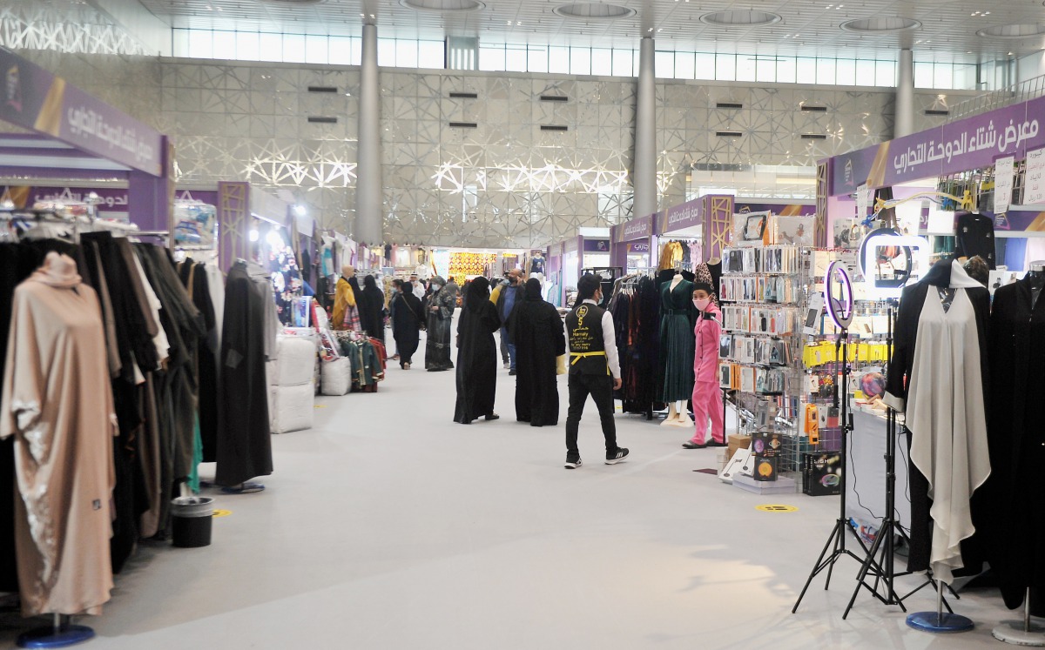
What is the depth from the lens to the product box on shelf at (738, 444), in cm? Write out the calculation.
Edge pixels: (732, 434), (732, 458)
Real size parallel to the image plane ≈ 16.7 cm
Size in the image = 458 - 434 = 24 px
Focal length ≈ 960 px
Depth = focal length * real size / size in the image = 960 * 16.7 / 24 = 668.0 cm
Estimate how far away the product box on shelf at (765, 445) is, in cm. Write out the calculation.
Edge pixels: (751, 444), (782, 444)
Real size parallel to the image plane ≈ 20.4 cm
Size in the image = 782 - 751 = 31 px
Depth = focal length * real size / size in the image = 960 * 20.4 / 31 = 631.7 cm
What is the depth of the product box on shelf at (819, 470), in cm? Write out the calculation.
Edge pixels: (821, 450), (821, 495)
Real size parallel to the image plane ≈ 29.5 cm
Size in the image = 495 - 450 = 45 px
Depth = focal length * real size / size in the image = 960 * 29.5 / 45 = 629.3 cm
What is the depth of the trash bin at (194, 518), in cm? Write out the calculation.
Edge pixels: (192, 495), (192, 548)
Real size parallel to the image plane ≈ 26.7 cm
Size in the image = 548 - 495 = 53 px
Depth = focal length * real size / size in the image = 960 * 26.7 / 53 = 483.6 cm
